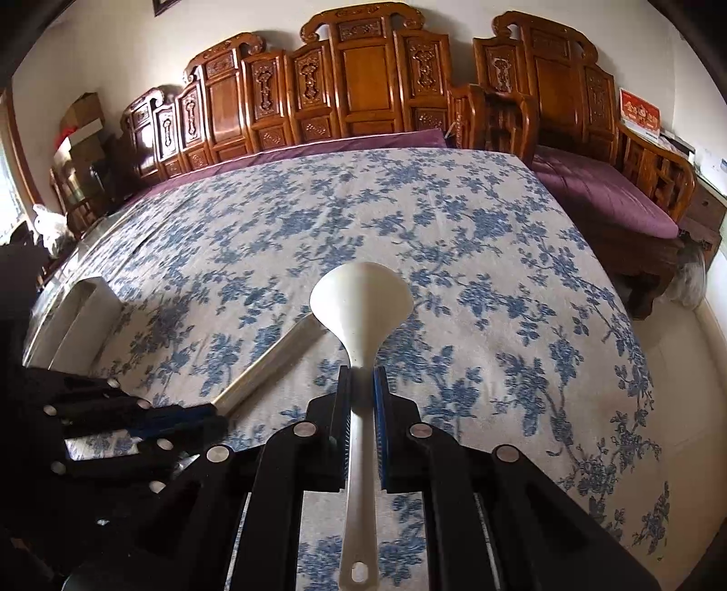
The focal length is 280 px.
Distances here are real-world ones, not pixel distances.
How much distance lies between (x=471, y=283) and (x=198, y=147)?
157.0 centimetres

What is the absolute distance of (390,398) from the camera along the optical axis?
0.099 metres

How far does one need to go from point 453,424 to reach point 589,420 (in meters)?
0.100

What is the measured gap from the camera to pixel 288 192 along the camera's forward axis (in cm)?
40.6

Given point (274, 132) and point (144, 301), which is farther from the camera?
point (274, 132)

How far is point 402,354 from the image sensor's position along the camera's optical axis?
190 millimetres

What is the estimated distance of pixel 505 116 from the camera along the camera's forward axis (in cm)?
57.8

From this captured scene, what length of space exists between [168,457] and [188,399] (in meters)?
0.094

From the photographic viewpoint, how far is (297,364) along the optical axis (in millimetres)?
195

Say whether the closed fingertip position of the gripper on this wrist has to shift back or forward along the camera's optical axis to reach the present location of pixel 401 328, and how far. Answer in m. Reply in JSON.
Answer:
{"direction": "forward", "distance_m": 0.076}

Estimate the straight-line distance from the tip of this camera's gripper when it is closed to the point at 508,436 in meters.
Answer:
0.097

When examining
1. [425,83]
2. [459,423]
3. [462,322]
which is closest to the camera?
[459,423]

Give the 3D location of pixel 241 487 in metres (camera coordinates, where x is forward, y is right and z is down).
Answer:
(0.063, -0.034, 0.052)

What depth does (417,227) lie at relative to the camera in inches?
11.42

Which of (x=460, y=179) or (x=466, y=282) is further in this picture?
(x=460, y=179)

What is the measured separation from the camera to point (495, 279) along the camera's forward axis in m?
0.226

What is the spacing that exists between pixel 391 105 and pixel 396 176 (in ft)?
2.646

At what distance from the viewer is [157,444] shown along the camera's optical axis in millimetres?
101

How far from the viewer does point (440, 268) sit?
0.242m

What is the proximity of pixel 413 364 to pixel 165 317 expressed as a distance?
0.259 meters

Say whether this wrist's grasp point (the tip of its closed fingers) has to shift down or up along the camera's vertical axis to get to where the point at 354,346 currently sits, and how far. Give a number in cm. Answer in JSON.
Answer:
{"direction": "up", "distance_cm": 1.9}

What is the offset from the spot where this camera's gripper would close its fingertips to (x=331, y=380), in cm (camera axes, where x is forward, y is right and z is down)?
(5.4, -2.2, 1.3)

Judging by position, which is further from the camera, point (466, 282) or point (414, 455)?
point (466, 282)

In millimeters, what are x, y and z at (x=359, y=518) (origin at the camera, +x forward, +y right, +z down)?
(75, -1, 72)

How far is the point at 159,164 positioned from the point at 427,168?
170.0 centimetres

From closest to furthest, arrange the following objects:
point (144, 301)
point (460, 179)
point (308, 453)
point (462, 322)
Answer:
1. point (308, 453)
2. point (462, 322)
3. point (144, 301)
4. point (460, 179)

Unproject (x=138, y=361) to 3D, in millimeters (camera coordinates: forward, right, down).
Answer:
(213, -227, 55)
